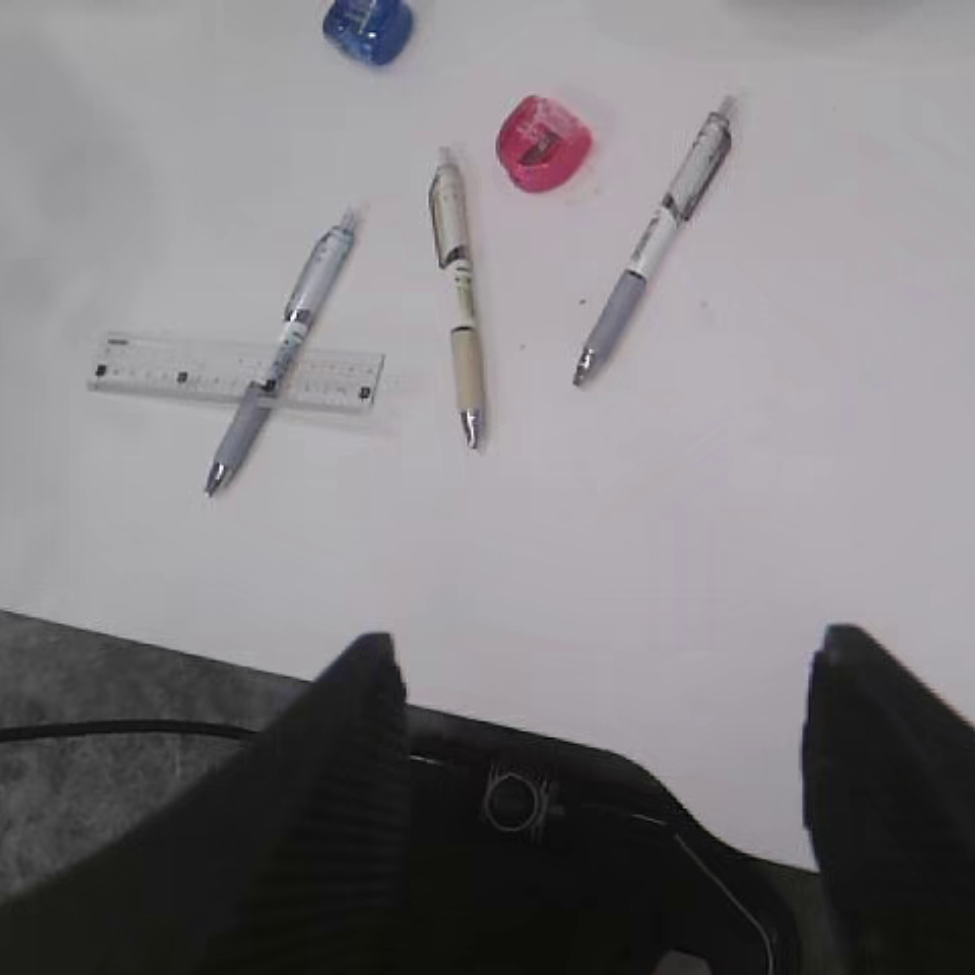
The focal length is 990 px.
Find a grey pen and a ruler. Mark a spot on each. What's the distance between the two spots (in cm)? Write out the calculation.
Grey pen: pixel (711, 147), depth ≈ 44.5 cm
Ruler: pixel (210, 370), depth ≈ 47.3 cm
Difference across the image ≈ 25.4 cm
Depth difference = 47.3 - 44.5 = 2.8 cm
Distance = √(difference across the image² + depth difference²) = √(25.4² + 2.8²) = 25.6 cm
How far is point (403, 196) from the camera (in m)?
0.482
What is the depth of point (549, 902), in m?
0.861
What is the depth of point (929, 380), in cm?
40.9
